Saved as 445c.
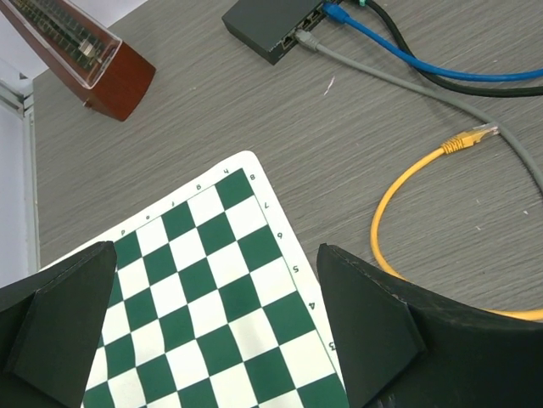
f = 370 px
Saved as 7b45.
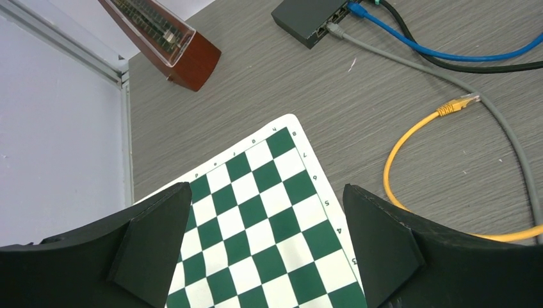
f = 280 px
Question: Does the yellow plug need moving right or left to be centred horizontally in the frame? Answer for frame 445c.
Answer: Left.

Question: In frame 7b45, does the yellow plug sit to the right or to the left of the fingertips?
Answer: Right.

